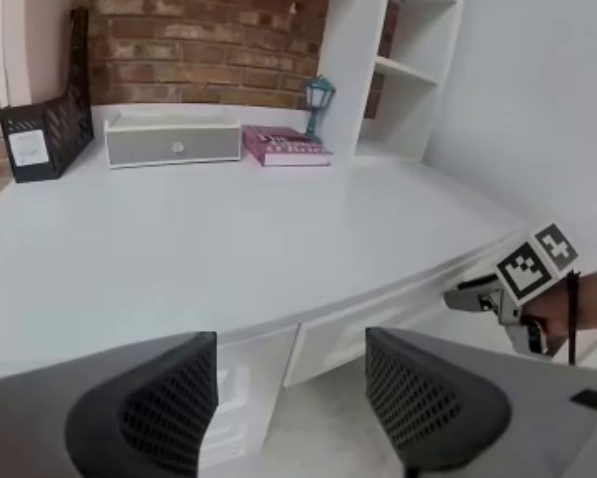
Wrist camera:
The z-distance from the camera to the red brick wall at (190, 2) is 45.2 centimeters.
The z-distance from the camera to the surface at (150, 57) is 49.9 centimeters.
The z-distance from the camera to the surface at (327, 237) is 31.8 centimeters.
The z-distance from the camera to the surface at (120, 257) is 22.3 centimeters.
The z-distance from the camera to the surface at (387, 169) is 60.8 centimeters.
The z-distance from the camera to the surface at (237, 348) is 21.0 centimeters.
